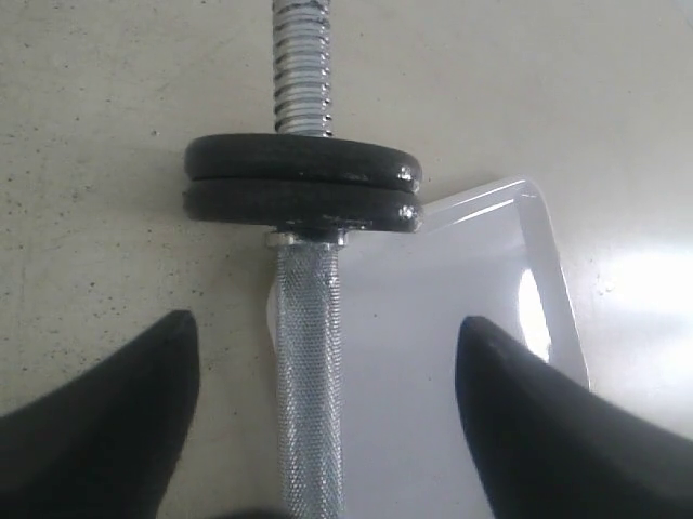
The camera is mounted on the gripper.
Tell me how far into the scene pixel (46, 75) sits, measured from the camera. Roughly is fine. 18 centimetres
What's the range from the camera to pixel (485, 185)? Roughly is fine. 34 centimetres
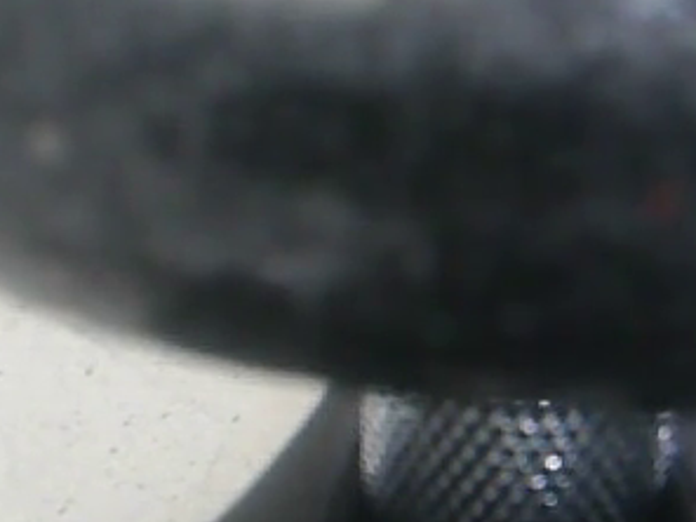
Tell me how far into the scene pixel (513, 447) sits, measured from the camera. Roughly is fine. 9 centimetres
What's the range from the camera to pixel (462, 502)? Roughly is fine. 9 centimetres
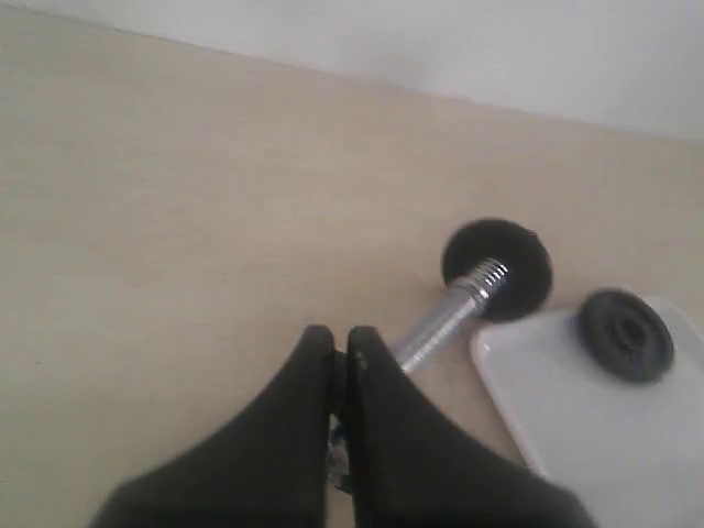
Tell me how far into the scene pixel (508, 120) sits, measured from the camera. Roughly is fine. 67 centimetres
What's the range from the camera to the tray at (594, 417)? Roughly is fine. 41 centimetres
